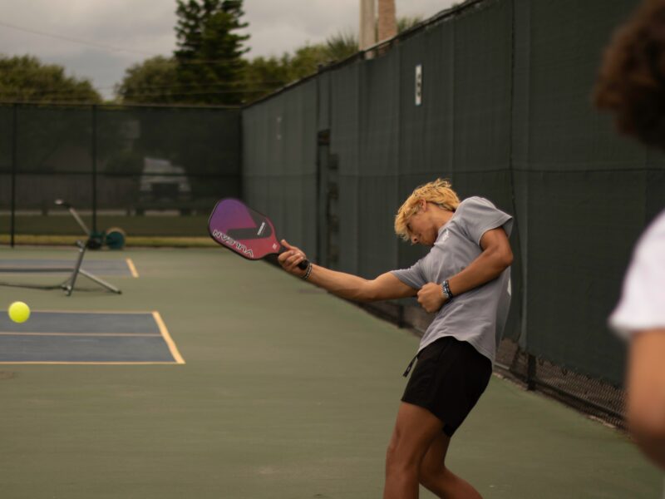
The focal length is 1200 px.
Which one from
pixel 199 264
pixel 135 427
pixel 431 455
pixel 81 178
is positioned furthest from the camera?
pixel 81 178

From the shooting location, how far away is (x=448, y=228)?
4.61 metres

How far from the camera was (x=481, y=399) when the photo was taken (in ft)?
27.9

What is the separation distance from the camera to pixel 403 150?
12.4 meters

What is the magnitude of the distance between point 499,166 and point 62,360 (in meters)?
3.94

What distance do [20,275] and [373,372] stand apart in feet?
33.6

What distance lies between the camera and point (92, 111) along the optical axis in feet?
87.6

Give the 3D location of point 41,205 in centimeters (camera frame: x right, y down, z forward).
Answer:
(-636, -95, 2617)

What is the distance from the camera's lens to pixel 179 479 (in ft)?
20.0

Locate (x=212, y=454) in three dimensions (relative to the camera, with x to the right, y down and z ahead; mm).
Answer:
(-669, 1142, 6680)

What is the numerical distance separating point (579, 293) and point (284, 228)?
14449mm

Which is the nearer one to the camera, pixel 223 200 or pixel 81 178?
pixel 223 200

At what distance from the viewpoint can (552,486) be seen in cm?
608

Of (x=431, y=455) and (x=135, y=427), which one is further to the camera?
(x=135, y=427)

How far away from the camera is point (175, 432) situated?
286 inches

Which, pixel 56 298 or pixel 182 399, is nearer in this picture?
pixel 182 399

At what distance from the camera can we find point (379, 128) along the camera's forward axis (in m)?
13.7

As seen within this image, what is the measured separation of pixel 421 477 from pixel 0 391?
4.77 meters

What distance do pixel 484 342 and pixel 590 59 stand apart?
3387mm

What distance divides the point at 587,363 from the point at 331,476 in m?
2.00

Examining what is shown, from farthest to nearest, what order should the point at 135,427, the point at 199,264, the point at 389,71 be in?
the point at 199,264
the point at 389,71
the point at 135,427

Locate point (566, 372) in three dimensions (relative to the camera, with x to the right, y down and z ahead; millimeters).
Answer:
(1613, 845, 8266)

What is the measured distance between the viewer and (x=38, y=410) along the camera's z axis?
25.7 feet
